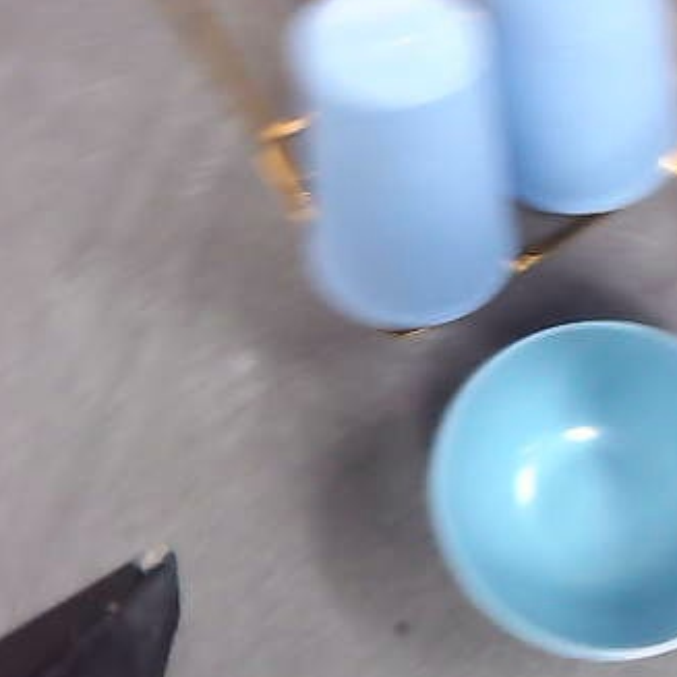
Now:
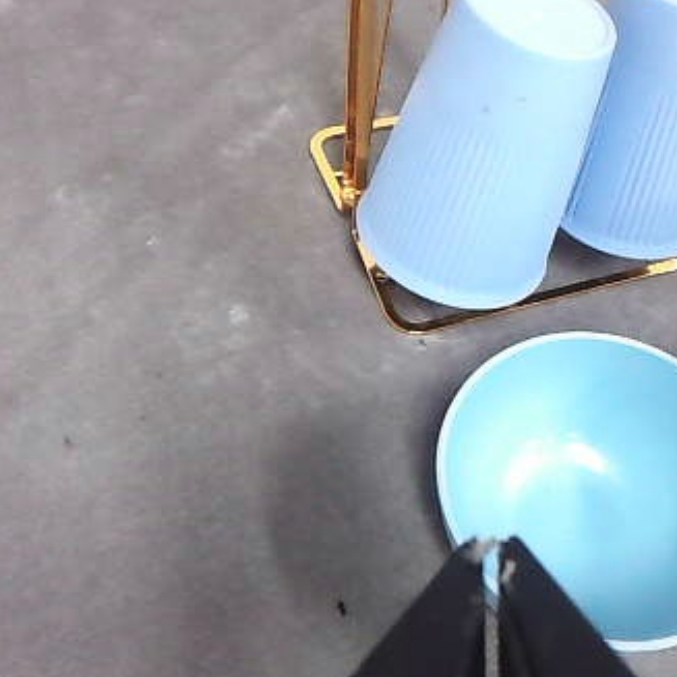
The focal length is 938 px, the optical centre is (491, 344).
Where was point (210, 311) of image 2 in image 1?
[218, 366]
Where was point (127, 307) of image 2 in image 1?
[143, 385]
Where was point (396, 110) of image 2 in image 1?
hidden
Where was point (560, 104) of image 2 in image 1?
[448, 137]
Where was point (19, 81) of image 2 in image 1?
out of view
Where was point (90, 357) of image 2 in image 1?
[125, 445]
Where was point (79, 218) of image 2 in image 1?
[78, 306]
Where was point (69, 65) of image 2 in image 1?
[23, 141]
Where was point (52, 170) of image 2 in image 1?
[41, 263]
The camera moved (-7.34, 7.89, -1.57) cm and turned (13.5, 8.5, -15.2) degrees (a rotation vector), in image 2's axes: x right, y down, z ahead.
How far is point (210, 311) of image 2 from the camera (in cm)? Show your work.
Same point in image 1: (218, 366)
Lens distortion: small
With the camera's turn undone = (218, 366) rotated by (-13.5, -8.5, 15.2) degrees = (24, 499)
Parallax in y = 499 − 311 = 188 px
Pixels from centre = 499 − 344 = 155 px
Depth = (focal length × move down − pixels from centre × move ahead) ÷ parallax = (938 × 7.89 − 155 × (-1.57)) ÷ 188 = (7400.82 − (-243.35)) ÷ 188 = 7644.17 ÷ 188 = 40.7 cm
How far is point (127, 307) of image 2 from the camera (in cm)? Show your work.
Same point in image 1: (143, 385)
Lens distortion: small
With the camera's turn undone = (143, 385) rotated by (-13.5, -8.5, 15.2) degrees = (-67, 498)
Parallax in x = -67 − 127 = -194 px
Pixels from centre = -67 − 491 = -558 px
Depth = (focal length × move right − pixels from centre × move ahead) ÷ parallax = (938 × (-7.34) − (-558) × (-1.57)) ÷ (-194) = (-6884.92 − 876.06) ÷ (-194) = -7760.98 ÷ (-194) = 40.0 cm
